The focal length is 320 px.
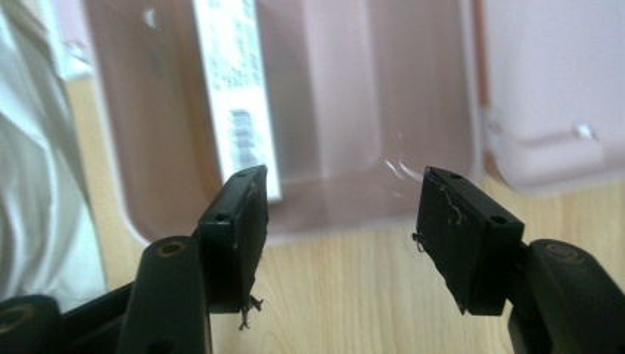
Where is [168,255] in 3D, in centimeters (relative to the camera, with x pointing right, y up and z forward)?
(-2.9, -1.6, 6.4)

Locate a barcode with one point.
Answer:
(243,137)

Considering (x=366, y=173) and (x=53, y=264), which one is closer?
(x=366, y=173)

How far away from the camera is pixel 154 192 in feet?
0.51

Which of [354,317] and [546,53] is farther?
[354,317]

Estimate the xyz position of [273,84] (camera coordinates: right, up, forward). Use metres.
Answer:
(-0.030, 0.072, 0.252)

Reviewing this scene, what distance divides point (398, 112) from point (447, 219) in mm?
190

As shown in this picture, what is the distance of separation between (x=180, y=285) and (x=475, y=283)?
64 millimetres

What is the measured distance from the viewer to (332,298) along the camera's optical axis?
0.28 meters

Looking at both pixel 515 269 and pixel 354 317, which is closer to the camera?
pixel 515 269

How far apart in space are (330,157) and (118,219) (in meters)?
0.18

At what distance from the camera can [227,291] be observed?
7.5 centimetres

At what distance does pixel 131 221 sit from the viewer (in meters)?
0.13

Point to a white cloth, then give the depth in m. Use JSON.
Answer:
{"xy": [37, 170], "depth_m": 0.271}

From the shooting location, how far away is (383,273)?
282mm

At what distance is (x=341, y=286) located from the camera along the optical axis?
281 mm

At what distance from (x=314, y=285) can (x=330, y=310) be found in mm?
28

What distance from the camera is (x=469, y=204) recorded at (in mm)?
77

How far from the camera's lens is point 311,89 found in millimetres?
254
